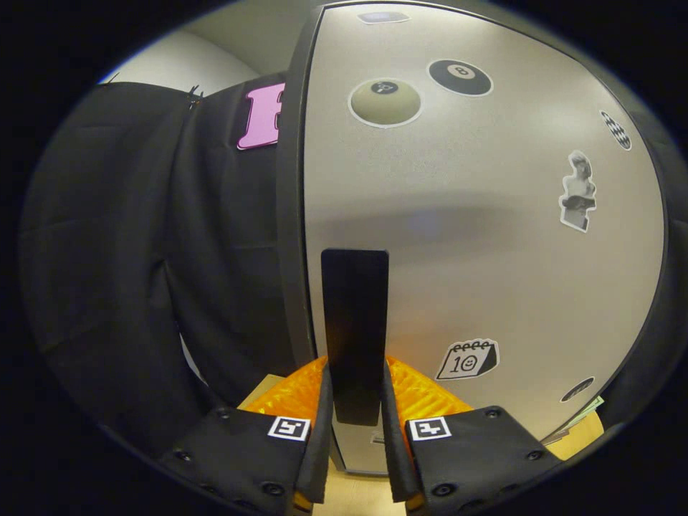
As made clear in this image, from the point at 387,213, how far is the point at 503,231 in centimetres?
7.4

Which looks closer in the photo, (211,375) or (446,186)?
(446,186)

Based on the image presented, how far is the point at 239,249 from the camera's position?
26.43 inches

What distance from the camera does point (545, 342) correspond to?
115 millimetres

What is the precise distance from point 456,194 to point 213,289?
2.535 ft

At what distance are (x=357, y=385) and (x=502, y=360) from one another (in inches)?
4.48

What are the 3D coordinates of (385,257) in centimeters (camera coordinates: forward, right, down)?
(9.8, 1.8, 0.0)

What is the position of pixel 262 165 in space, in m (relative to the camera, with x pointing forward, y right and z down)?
(0.644, -0.262, -0.335)

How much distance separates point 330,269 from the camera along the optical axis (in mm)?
103

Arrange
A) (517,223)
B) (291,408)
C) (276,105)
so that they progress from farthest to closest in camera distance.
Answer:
1. (276,105)
2. (517,223)
3. (291,408)

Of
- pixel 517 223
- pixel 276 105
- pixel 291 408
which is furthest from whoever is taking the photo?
pixel 276 105

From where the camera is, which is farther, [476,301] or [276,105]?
[276,105]

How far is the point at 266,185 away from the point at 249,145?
18.3 cm

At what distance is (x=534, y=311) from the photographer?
116 mm

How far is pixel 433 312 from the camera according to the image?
134 millimetres

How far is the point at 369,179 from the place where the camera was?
129 millimetres

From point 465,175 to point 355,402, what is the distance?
0.554ft

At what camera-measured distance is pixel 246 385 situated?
70.0cm

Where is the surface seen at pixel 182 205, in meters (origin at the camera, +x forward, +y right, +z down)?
(0.628, -0.560, -0.208)

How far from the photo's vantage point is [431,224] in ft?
0.410

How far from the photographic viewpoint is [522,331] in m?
0.120

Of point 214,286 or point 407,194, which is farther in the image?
point 214,286

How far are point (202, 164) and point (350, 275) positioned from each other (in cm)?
80.5
